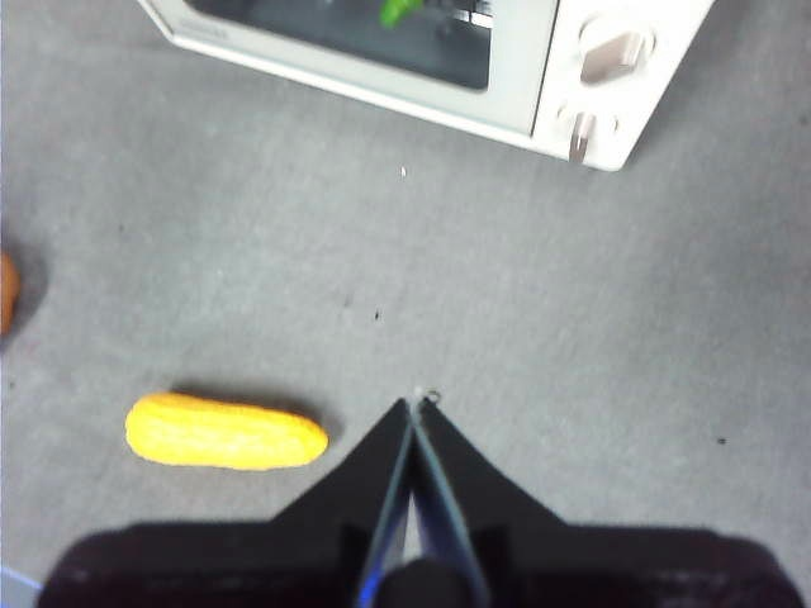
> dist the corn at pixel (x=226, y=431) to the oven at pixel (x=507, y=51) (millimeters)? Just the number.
288
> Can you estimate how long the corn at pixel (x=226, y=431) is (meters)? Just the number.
0.134
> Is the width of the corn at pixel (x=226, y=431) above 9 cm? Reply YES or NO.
NO.
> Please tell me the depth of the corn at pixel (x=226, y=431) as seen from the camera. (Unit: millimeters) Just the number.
369
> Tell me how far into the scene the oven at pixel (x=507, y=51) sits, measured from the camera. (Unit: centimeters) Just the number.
32.2
